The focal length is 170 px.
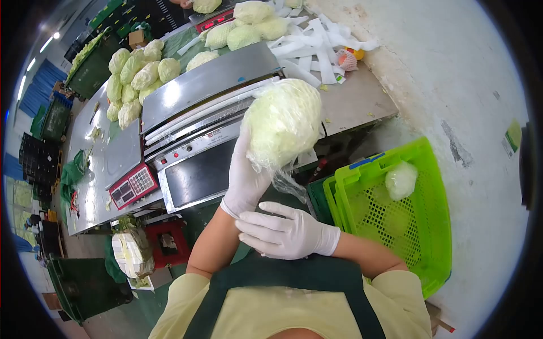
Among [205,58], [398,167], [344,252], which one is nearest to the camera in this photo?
[344,252]

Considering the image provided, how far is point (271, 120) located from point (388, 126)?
2.378 ft

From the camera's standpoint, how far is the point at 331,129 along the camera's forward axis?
56.8 centimetres

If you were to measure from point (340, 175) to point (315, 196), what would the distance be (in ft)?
1.07

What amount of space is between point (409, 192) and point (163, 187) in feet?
2.86

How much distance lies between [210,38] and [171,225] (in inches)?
58.95

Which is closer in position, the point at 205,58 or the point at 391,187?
the point at 391,187

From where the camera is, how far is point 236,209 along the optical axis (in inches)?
11.14

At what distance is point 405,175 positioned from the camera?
486 millimetres

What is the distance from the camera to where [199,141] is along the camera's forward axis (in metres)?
0.48

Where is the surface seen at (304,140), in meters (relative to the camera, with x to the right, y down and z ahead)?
(0.053, -0.038, 0.249)

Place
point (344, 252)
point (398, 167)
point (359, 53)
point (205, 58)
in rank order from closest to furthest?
1. point (344, 252)
2. point (398, 167)
3. point (359, 53)
4. point (205, 58)

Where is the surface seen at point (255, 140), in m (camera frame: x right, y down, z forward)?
(-0.020, -0.040, 0.275)

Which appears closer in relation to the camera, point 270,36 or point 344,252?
point 344,252

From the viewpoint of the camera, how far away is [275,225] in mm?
222

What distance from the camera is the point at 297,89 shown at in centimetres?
25.1

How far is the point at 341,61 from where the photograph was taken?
1.903 feet

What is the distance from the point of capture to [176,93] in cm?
47.9

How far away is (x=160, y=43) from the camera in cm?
80.4

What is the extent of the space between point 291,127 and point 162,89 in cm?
54.2

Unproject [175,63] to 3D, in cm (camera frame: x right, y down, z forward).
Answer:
(-44.7, -49.4, 63.9)

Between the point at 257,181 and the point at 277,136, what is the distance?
0.09 m
